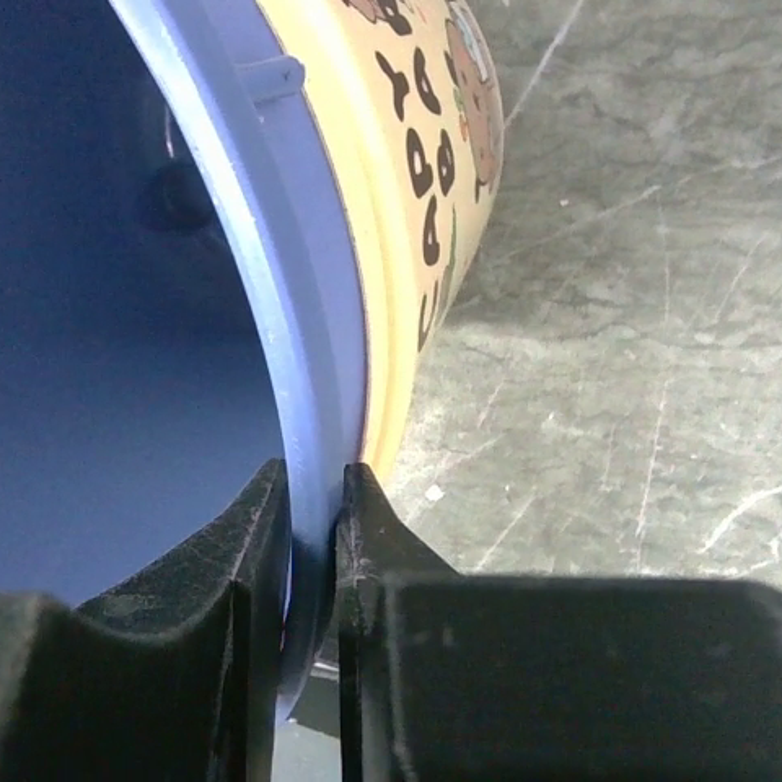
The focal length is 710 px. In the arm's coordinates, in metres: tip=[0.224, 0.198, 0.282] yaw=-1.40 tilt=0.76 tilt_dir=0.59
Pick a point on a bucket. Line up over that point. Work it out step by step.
Bucket: at (54, 251)
Going straight down, the gripper lands at: (511, 337)
Offset right in the image ≈ -0.135 m
Offset up in the image ≈ 0.047 m
Image right, in the arm's axes = (cos(yaw), sin(yaw)) = (cos(-1.40), sin(-1.40)) = (0.170, -0.985)
Image up, in the arm's axes = (-sin(yaw), cos(yaw)) = (0.985, 0.170)
Move = offset right × image right + offset up × image up = -0.135 × (0.170, -0.985) + 0.047 × (0.985, 0.170) = (0.023, 0.141) m
Goal = tip + move = (0.224, 0.198) + (0.023, 0.141) = (0.247, 0.339) m
Length of the move = √(0.023² + 0.141²) = 0.143 m
Lined up before the move (within 0.02 m)? 0.143 ≥ 0.02, so no
